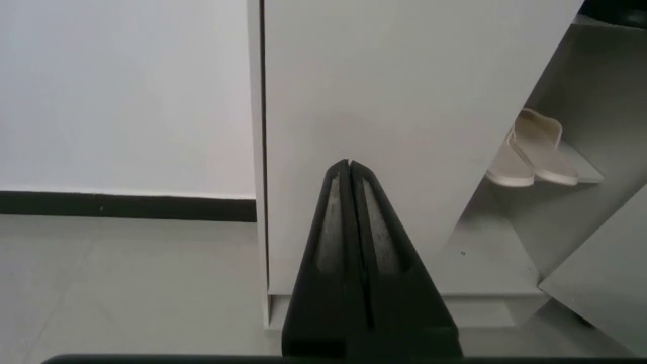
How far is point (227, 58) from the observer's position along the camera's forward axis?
0.553 metres

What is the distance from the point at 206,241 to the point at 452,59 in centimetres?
66.9

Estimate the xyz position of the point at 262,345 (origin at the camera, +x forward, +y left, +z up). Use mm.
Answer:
(616, 113, -299)

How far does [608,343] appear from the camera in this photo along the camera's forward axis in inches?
27.41

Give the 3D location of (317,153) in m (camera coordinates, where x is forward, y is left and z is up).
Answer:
(0.322, 0.005, 0.031)

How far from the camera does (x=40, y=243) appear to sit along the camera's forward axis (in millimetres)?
731

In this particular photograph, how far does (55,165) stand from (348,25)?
29.30 inches

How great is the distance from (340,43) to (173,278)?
630 millimetres

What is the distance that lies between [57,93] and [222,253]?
0.435 metres

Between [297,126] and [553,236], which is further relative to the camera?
[553,236]

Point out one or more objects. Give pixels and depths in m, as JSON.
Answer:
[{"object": "white slippers", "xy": [531, 157], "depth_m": 0.483}]

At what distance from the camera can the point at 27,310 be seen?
2.043 ft

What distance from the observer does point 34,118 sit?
62.0 centimetres

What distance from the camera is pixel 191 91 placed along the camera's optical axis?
59.3cm

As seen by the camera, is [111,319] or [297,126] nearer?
[297,126]

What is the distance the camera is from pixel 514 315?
2.234 feet

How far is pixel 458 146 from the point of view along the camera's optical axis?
0.335m

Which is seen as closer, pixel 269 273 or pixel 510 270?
pixel 269 273
